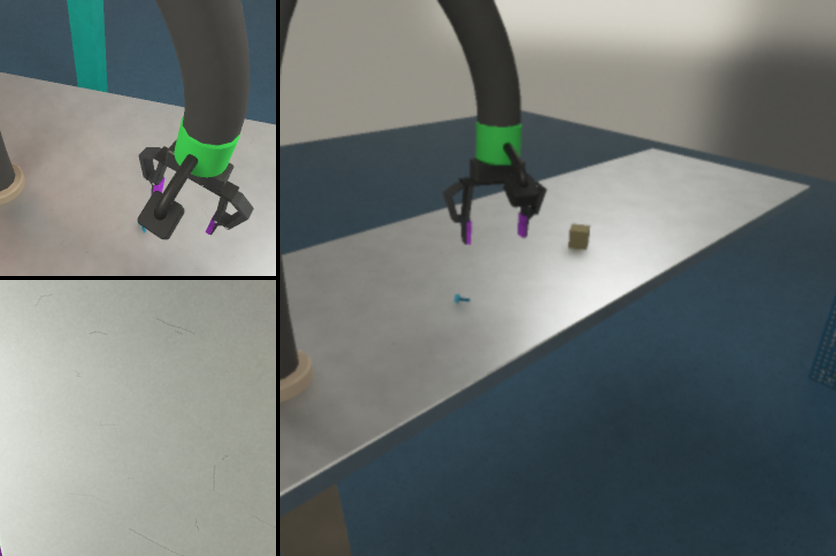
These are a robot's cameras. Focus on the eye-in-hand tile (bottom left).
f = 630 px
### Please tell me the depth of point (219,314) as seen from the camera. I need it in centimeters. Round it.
20 cm

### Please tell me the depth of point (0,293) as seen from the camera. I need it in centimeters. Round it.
20 cm

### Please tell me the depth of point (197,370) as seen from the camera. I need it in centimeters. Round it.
20 cm

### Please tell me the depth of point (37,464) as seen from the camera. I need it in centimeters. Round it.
23 cm

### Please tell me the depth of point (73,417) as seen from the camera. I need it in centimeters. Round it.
22 cm

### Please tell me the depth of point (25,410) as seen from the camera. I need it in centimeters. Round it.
22 cm

